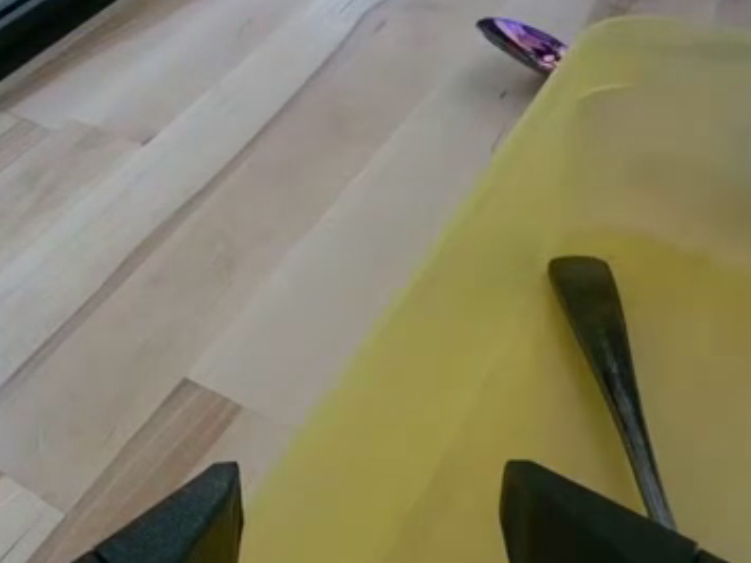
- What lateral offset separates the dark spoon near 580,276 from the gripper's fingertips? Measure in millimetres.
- right: 76 mm
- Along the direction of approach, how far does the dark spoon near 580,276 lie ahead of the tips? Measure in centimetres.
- 11.9 cm
